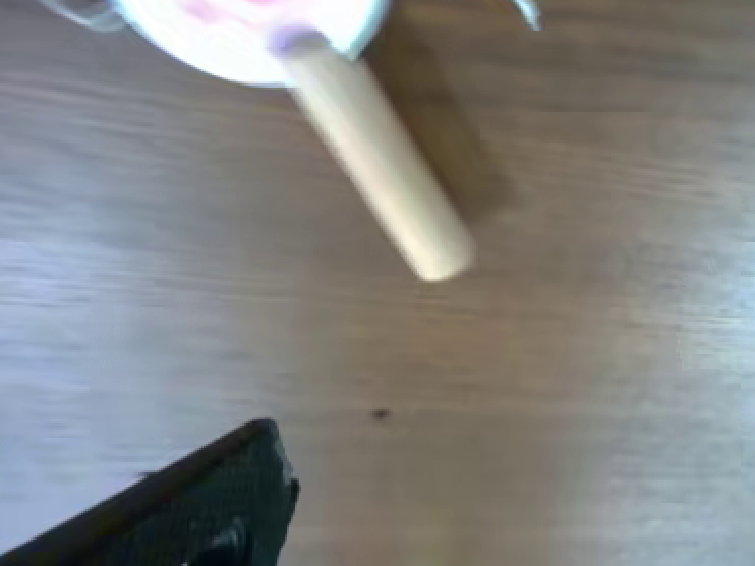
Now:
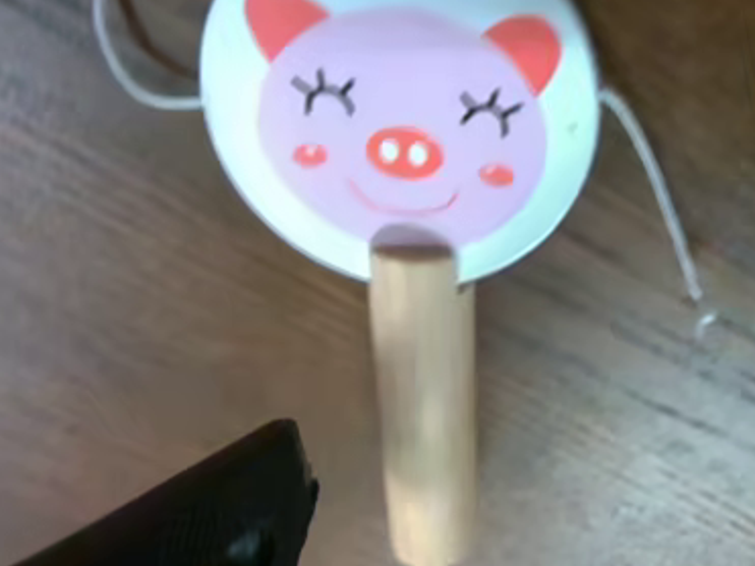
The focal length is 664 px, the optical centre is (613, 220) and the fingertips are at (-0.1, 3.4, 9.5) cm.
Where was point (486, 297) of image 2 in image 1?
[386, 71]
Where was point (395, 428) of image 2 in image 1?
[362, 180]
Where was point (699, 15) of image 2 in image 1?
out of view
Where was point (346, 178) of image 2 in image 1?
[230, 15]
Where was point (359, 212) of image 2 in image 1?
[252, 36]
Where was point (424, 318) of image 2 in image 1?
[337, 92]
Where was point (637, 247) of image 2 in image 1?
out of view
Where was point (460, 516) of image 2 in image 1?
[448, 230]
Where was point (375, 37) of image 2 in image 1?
out of view
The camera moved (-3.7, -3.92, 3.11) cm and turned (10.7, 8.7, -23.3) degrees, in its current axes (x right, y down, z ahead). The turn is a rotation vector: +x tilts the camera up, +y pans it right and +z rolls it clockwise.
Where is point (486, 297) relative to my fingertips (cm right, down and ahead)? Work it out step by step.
Match in image 1: (386, 71)
Lens distortion: small
Corrected for the turn = (386, 71) rotated by (-10.7, -8.7, 23.3) degrees = (336, 90)
Disparity in y = 90 - 297 = -207 px
Pixels from centre = 90 - 220 = -130 px
Depth = (focal length · move down - pixels from centre · move ahead) / disparity = (664 · (-3.92) - (-130) · 3.11) / (-207) = (-2602.88 - (-404.3)) / (-207) = -2198.58 / (-207) = 10.6 cm
Right of the camera = (x - centre x) · depth / focal length = (486 - 613) · 10.6 / 664 = -2.0 cm
Down from the camera = (y - centre y) · depth / focal length = (297 - 220) · 10.6 / 664 = 1.2 cm
From the fingertips = (right, down, depth) - fingertips = (-2.0, 1.2, 10.6) - (-0.1, 3.4, 9.5) = (-1.9, -2.2, 1.1) cm
Between the fingers? no
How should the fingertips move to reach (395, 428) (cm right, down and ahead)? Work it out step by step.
Match in image 1: (362, 180)
Lens distortion: small
Corrected for the turn = (362, 180) rotated by (-10.7, -8.7, 23.3) degrees = (258, 179)
Disparity in y = 179 - 428 = -249 px
Pixels from centre = 179 - 220 = -41 px
Depth = (focal length · move down - pixels from centre · move ahead) / disparity = (664 · (-3.92) - (-41) · 3.11) / (-249) = (-2602.88 - (-127.51)) / (-249) = -2475.37 / (-249) = 9.9 cm
Right of the camera = (x - centre x) · depth / focal length = (395 - 613) · 9.9 / 664 = -3.3 cm
Down from the camera = (y - centre y) · depth / focal length = (428 - 220) · 9.9 / 664 = 3.1 cm
From the fingertips = (right, down, depth) - fingertips = (-3.3, 3.1, 9.9) - (-0.1, 3.4, 9.5) = (-3.2, -0.3, 0.4) cm
Between the fingers? maybe
